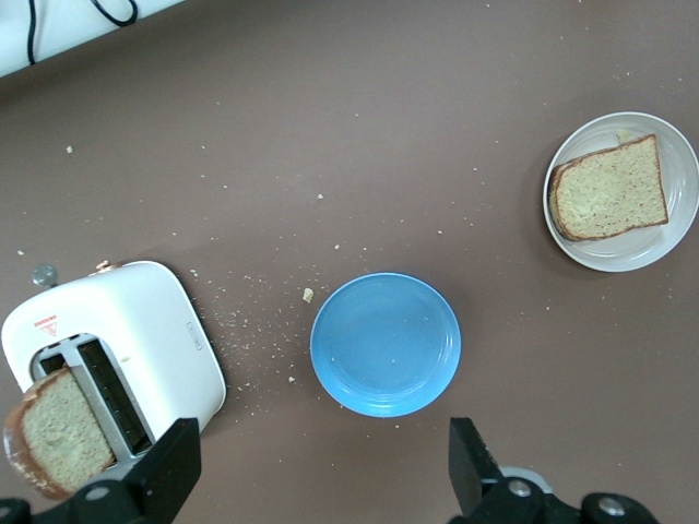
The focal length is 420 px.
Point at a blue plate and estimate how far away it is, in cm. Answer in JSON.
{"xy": [384, 337], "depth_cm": 56.9}
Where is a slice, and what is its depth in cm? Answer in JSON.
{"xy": [605, 193], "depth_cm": 52.4}
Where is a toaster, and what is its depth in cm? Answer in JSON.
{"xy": [122, 324], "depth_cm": 41.6}
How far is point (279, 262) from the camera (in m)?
0.563
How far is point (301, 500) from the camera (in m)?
0.612
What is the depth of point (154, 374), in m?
0.428
